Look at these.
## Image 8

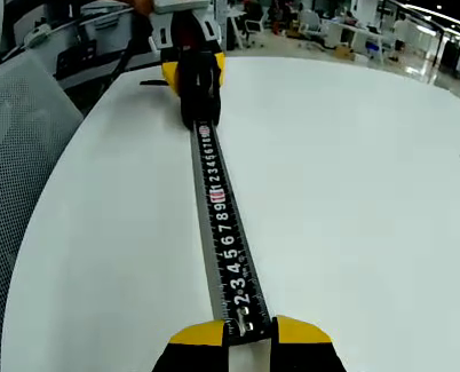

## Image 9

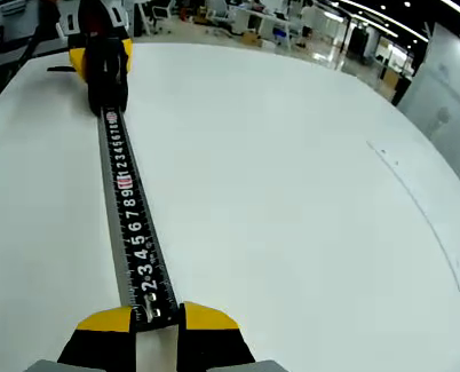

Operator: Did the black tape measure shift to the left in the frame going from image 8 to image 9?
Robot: yes
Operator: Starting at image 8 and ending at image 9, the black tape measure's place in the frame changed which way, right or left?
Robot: left
